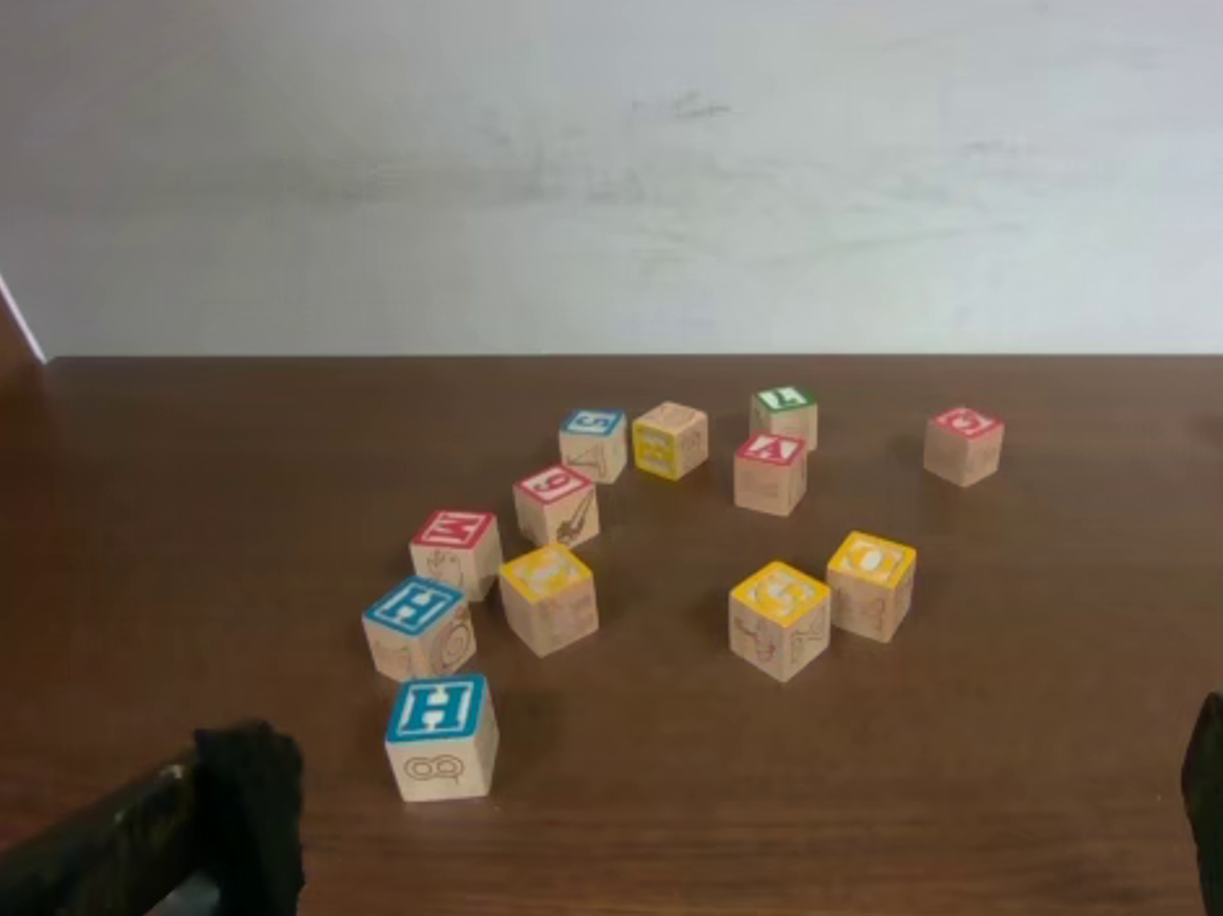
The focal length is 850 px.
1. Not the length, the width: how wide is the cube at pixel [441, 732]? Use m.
I'd say 0.036 m.
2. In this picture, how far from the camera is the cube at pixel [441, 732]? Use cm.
Its depth is about 27.6 cm.
